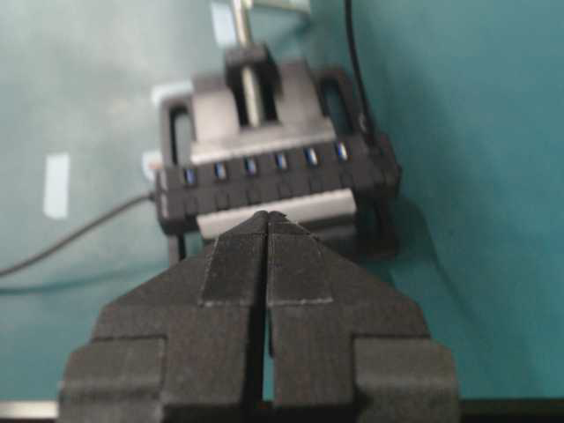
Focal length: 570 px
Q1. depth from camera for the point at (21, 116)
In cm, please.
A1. around 50cm

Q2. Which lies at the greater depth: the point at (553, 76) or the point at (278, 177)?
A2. the point at (553, 76)

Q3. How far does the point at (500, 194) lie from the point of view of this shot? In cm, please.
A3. around 42cm

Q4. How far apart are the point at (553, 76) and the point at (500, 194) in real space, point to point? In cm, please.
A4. around 13cm

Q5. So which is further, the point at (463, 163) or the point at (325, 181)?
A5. the point at (463, 163)

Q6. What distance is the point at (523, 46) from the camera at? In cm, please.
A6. around 50cm

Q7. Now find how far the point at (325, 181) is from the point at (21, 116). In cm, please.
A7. around 29cm

